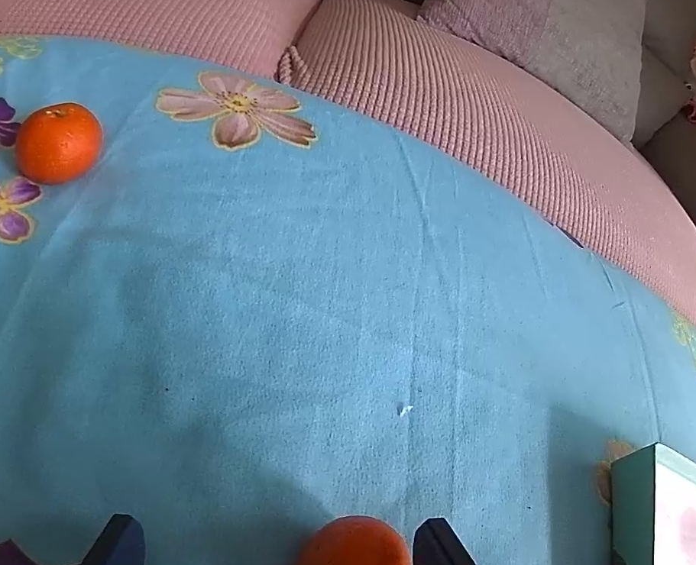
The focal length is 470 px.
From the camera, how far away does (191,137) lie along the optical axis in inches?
8.72

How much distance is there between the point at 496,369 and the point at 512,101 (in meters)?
0.40

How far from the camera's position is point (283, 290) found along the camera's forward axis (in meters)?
0.19

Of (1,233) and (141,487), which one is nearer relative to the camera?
(141,487)

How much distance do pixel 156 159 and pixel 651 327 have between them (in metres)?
0.38

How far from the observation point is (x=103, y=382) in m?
0.13

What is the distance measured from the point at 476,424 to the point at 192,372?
12.0cm

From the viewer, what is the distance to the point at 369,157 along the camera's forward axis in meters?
0.27

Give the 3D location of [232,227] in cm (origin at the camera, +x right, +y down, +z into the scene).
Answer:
(-4.8, -2.5, 19.6)

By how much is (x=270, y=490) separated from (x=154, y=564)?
0.145 feet

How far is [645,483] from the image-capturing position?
184mm

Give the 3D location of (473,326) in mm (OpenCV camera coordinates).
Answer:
(62, 20, 226)

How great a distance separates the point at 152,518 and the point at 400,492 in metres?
0.09

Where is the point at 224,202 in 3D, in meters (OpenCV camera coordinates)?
(-0.053, -0.037, 0.203)

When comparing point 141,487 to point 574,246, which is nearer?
point 141,487

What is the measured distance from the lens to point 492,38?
24.01 inches

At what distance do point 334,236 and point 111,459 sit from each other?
5.46 inches

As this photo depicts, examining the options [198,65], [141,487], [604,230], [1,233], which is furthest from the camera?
[604,230]

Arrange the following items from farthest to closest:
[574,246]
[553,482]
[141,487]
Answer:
[574,246] > [553,482] > [141,487]

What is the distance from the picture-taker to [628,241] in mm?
440

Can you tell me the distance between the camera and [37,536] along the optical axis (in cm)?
9.5

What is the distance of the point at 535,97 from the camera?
0.56 m

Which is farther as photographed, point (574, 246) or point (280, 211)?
point (574, 246)
